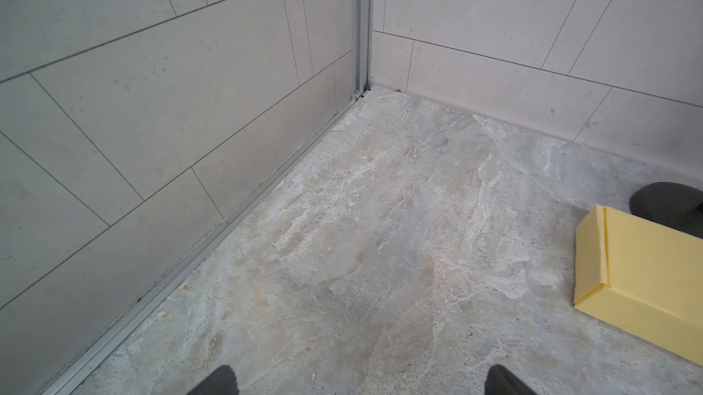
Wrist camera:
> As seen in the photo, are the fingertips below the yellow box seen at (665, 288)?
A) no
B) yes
B
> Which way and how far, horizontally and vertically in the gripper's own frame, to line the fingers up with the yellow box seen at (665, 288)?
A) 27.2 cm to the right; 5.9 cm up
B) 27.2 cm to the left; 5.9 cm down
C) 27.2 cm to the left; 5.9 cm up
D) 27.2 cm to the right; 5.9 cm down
D
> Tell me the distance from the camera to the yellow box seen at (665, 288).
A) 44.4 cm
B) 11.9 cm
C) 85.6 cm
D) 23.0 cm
D
